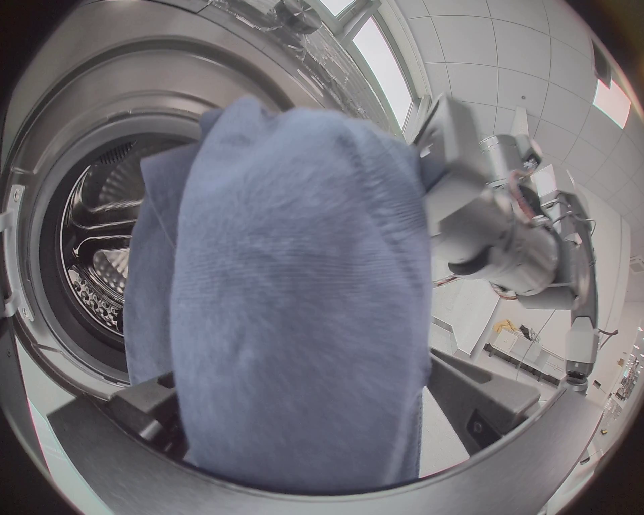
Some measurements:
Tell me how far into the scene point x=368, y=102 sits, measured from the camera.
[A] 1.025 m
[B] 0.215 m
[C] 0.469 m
B
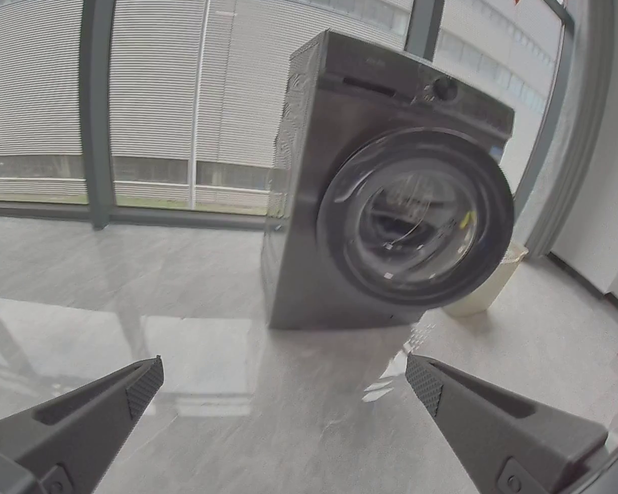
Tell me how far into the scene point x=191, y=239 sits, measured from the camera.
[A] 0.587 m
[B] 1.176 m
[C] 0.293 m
B
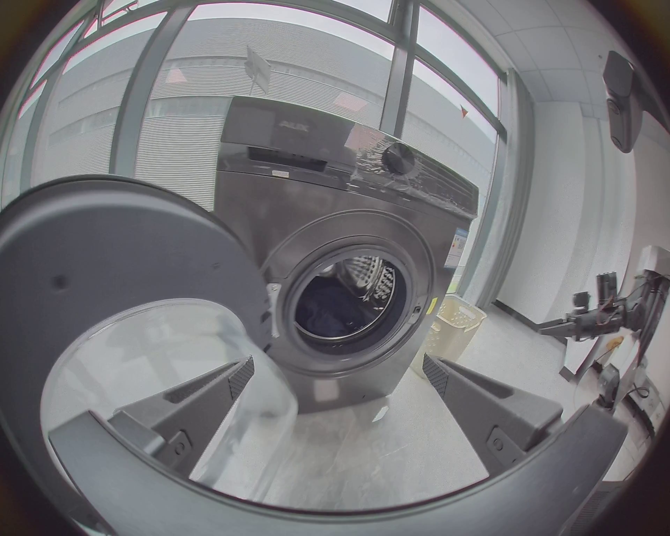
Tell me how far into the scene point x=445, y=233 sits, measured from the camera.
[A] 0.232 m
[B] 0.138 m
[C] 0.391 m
C
